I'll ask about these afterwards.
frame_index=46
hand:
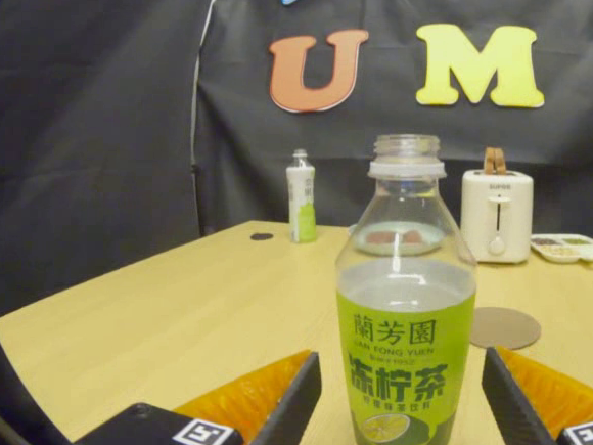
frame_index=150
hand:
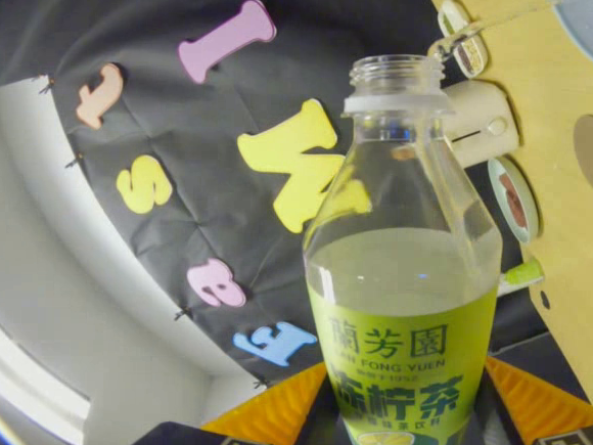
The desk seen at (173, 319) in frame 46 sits thirty-seven centimetres from the camera.
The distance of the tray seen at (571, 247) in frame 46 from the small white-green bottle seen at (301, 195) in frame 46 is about fifty-seven centimetres.
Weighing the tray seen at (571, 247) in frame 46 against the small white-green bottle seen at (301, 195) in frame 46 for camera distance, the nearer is the tray.
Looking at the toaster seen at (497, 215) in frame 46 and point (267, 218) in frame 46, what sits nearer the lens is the toaster seen at (497, 215) in frame 46.
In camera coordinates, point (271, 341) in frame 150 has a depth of one hundred thirty-five centimetres.
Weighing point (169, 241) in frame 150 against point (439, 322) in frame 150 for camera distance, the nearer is point (439, 322) in frame 150.
